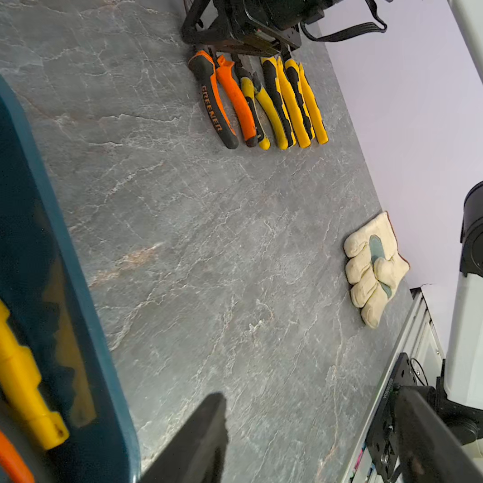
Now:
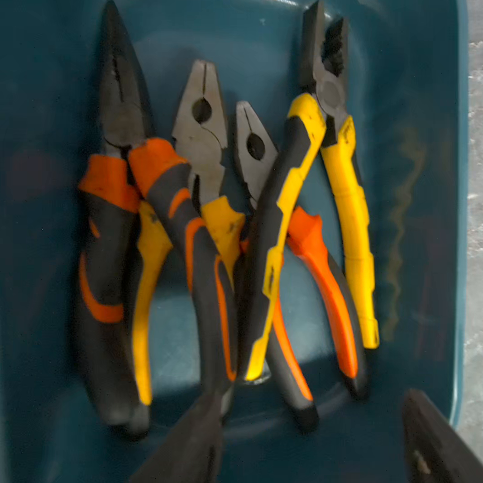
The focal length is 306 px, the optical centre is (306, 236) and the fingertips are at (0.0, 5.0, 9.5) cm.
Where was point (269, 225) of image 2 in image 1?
out of view
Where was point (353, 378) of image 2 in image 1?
out of view
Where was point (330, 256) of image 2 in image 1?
out of view
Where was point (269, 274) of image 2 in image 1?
out of view
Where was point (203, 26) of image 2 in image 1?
out of view
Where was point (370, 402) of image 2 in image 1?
out of view
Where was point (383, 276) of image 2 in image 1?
[51, 362]
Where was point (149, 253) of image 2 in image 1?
out of view
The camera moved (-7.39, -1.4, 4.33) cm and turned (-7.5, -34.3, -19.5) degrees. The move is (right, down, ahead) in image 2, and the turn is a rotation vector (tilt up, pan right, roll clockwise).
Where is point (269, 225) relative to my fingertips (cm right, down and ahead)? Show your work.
Same point in image 1: out of view, so can't triangulate
Depth ≈ 13.2 cm
Right of the camera = (x - centre x) · depth / focal length = (269 - 306) · 13.2 / 306 = -1.6 cm
Down from the camera = (y - centre y) · depth / focal length = (225 - 236) · 13.2 / 306 = -0.5 cm
Offset = (right, down, depth) - fingertips = (-1.6, -0.5, 13.2) - (0.0, 5.0, 9.5) = (-1.6, -5.5, 3.7) cm
Between the fingers? no
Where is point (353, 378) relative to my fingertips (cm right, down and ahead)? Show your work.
Same point in image 1: out of view, so can't triangulate
Depth ≈ 16.9 cm
Right of the camera ≈ 2.6 cm
Down from the camera ≈ 7.4 cm
Offset = (right, down, depth) - fingertips = (2.6, 7.4, 16.9) - (0.0, 5.0, 9.5) = (2.6, 2.4, 7.4) cm
Between the fingers? no
